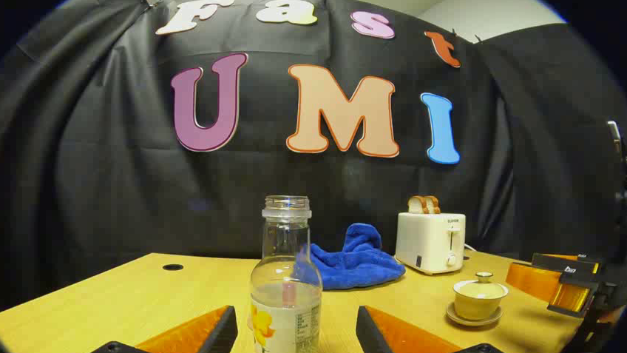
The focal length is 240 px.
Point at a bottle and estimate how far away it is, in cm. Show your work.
Pixel: (285, 275)
Endpoints: (251, 286), (321, 290)
Apparent size = √((321 - 251)² + (290 - 286)²) = 70 px
Actual size ≈ 5.2 cm
Depth = focal length × actual size / apparent size = 240 × 5.2 / 70 = 17.8 cm
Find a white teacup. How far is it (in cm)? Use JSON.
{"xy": [479, 294], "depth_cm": 22.0}
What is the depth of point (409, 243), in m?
0.576
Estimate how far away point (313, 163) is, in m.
0.623
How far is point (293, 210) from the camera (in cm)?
17.1
